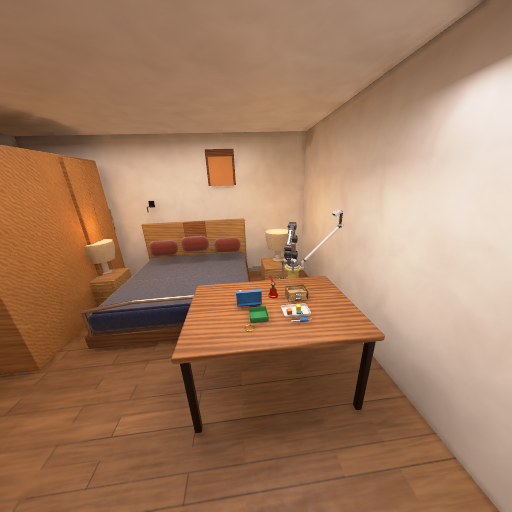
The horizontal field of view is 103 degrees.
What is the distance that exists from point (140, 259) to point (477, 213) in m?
4.57

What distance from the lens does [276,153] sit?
3.61 metres

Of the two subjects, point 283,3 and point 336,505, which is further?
point 336,505

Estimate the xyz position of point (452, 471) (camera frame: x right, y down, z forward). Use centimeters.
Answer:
(124.7, 136.8, 127.1)

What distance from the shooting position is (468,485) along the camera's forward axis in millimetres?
1212

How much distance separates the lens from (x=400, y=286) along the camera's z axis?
169.5 centimetres

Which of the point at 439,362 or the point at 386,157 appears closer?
the point at 439,362

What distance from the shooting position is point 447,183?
4.148 feet

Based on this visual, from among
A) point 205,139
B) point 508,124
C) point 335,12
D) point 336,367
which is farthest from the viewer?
point 205,139

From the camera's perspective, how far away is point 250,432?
1.51 m

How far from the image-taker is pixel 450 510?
1124mm

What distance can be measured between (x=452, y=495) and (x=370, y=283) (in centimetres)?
144.2

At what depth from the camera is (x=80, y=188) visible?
277.0cm

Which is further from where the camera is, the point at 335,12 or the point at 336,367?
the point at 336,367

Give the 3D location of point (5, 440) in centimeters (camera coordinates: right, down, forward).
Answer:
(-190.4, 140.2, 152.3)

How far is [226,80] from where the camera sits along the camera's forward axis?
5.615 ft

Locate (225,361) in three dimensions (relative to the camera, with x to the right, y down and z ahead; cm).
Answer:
(-32.4, 112.0, 212.7)

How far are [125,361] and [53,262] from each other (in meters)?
1.44

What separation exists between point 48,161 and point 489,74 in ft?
12.78

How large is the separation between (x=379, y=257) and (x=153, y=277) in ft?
9.91

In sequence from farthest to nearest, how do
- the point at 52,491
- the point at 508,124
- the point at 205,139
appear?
the point at 205,139 > the point at 52,491 > the point at 508,124

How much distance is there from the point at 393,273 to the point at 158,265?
344.6 centimetres

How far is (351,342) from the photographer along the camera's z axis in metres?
1.32
